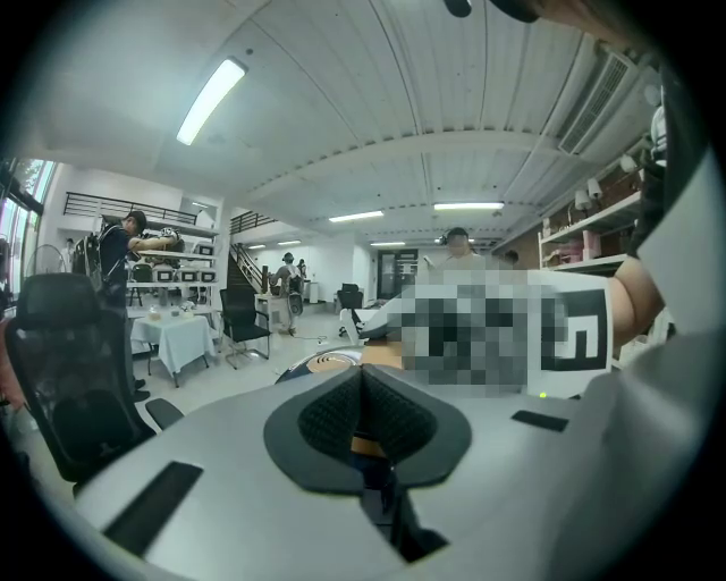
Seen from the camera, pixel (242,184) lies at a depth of 2484 millimeters.
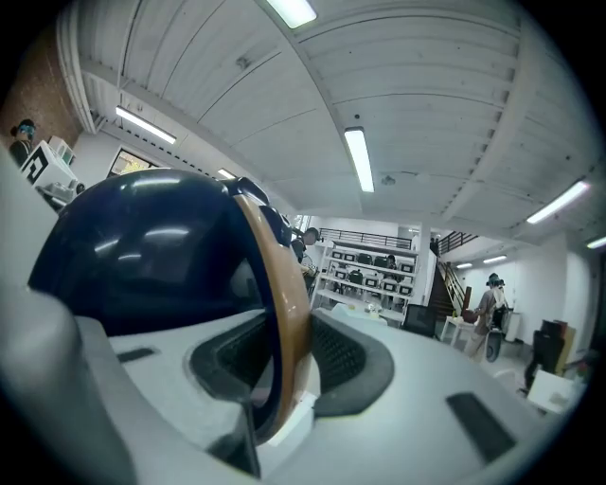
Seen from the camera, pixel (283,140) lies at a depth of 1812 millimeters.
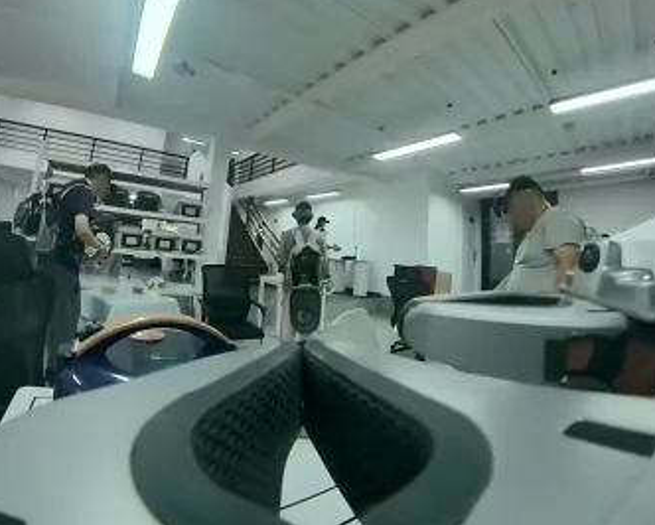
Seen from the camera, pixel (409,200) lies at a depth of 4909 millimeters.
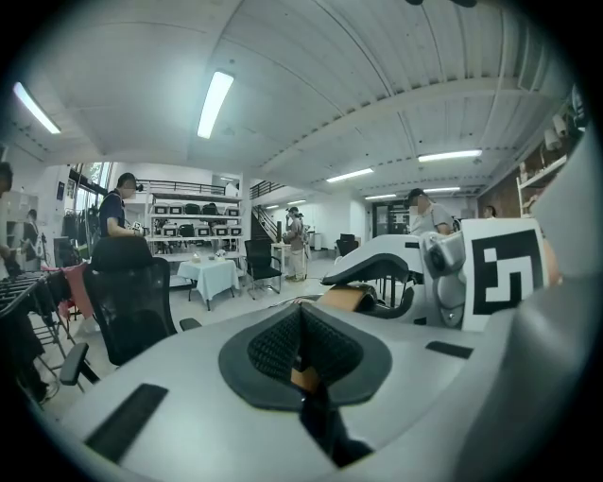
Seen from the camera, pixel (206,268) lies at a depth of 1659 millimeters.
